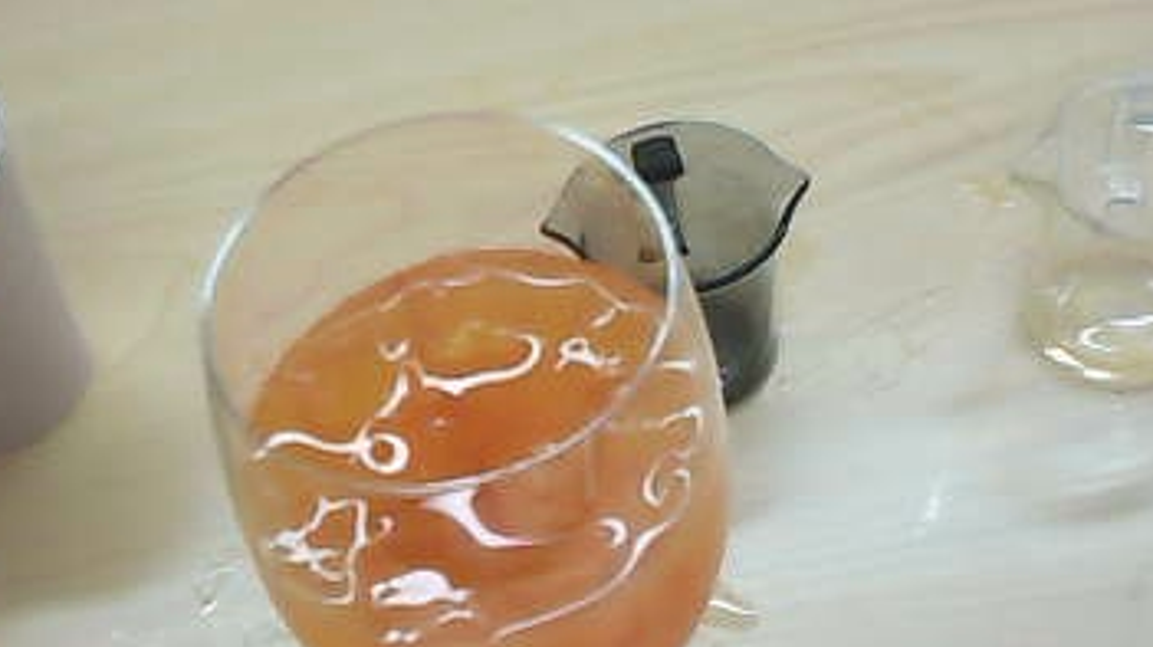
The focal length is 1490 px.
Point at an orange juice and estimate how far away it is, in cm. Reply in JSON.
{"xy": [484, 481], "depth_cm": 19.5}
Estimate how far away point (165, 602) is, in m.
0.41
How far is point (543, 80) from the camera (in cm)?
50.0
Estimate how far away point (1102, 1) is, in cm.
48.4
